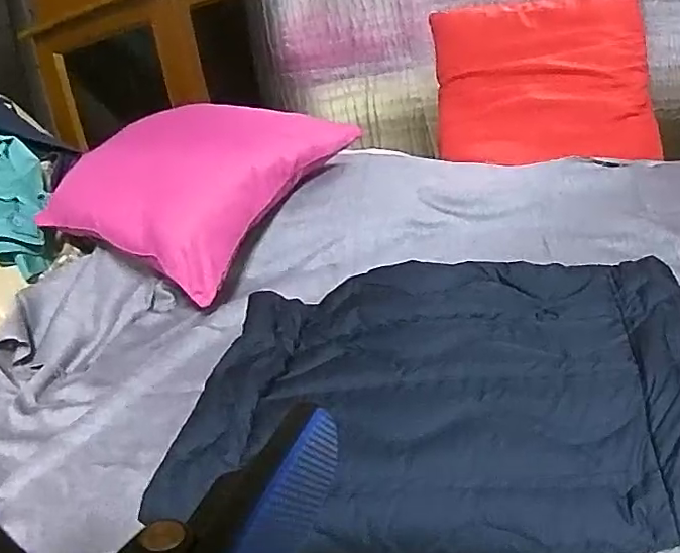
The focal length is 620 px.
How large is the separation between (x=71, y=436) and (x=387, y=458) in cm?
43.2

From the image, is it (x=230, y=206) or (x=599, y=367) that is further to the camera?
(x=230, y=206)

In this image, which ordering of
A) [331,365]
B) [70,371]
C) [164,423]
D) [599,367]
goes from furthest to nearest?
[70,371] > [164,423] > [331,365] > [599,367]

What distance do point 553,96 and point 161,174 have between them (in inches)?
26.56

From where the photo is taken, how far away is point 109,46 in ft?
3.969

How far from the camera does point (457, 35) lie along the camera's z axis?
112.4cm

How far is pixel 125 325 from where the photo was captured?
0.876m

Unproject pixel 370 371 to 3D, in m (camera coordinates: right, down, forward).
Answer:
(0.025, 0.081, 0.526)

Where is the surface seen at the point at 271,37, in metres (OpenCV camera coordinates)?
(-0.172, -0.510, 1.289)

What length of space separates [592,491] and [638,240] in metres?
0.416

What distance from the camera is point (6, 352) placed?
811 millimetres

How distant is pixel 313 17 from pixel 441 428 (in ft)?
3.412

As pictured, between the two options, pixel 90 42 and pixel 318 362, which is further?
pixel 90 42

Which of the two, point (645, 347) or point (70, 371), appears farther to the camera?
point (70, 371)

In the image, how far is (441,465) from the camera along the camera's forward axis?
0.428m

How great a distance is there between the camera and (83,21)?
115.6 centimetres

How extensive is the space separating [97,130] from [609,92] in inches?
44.10

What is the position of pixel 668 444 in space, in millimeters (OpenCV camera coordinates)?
(225, 124, 382)

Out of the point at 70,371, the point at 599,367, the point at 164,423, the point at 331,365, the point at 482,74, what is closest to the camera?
the point at 599,367

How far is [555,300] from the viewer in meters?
0.557

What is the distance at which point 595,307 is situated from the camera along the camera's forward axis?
1.757 feet

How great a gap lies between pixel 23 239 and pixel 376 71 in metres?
0.791

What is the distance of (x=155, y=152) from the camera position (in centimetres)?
89.4
